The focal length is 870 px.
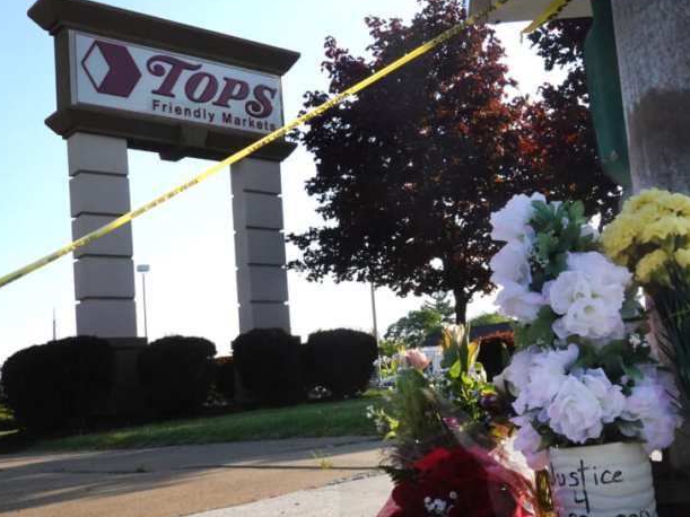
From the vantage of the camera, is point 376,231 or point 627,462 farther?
point 376,231

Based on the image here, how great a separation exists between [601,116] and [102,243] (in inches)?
563

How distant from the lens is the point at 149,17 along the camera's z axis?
17.8m

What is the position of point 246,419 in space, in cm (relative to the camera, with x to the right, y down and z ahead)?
(-145, 240, 1310)

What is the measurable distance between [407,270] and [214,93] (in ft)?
19.6

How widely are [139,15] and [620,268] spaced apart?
16.3m

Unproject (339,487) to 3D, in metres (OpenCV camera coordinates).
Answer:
(-0.03, 1.43, 5.42)

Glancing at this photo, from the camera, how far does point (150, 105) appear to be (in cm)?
1775

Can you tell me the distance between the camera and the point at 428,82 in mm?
21177

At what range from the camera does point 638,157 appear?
3313 millimetres

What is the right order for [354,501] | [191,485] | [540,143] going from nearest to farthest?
[354,501] < [191,485] < [540,143]

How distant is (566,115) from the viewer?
16.5m

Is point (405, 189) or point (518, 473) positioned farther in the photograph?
point (405, 189)

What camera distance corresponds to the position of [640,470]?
9.30 feet

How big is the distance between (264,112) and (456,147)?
446 cm

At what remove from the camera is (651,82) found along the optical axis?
10.6 ft

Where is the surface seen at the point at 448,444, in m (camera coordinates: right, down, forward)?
(0.38, 0.69, 3.18)

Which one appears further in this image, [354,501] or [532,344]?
[354,501]

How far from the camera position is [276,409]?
1634 cm

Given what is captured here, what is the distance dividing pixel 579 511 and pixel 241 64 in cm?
1741

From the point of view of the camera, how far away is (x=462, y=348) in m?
3.49

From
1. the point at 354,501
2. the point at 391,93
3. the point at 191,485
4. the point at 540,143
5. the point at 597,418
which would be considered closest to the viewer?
the point at 597,418

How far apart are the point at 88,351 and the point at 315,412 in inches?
218
